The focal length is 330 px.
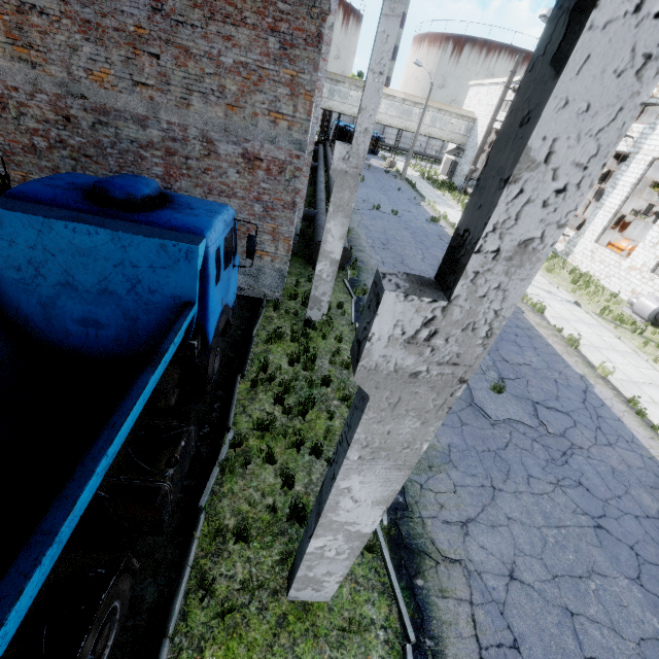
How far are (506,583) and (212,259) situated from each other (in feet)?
22.7

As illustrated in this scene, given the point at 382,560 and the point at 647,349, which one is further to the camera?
the point at 647,349

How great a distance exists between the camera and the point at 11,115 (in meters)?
7.70

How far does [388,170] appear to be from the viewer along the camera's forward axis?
38906 mm

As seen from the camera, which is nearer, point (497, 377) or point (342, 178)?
point (342, 178)

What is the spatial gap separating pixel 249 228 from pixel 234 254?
280 cm

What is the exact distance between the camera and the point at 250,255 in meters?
6.40

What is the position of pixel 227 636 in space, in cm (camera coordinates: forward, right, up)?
(411, -128, -383)

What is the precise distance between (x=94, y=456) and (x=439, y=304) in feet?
9.31

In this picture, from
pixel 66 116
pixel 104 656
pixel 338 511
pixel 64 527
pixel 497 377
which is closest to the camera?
pixel 64 527

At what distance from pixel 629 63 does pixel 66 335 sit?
238 inches

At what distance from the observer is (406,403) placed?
229cm

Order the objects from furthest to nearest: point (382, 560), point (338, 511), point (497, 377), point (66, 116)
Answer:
point (497, 377)
point (66, 116)
point (382, 560)
point (338, 511)

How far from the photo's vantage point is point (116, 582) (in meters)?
3.49

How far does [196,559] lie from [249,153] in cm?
846

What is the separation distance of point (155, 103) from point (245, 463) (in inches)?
324

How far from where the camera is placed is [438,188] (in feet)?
123

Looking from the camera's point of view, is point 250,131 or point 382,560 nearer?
point 382,560

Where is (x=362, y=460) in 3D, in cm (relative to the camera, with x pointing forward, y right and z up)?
(268, 27, -107)

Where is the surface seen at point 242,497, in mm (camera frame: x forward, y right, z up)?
(5496, -1451, -2808)

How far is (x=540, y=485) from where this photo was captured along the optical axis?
7031mm

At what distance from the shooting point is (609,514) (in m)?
6.82

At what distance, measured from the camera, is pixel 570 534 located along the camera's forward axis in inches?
246
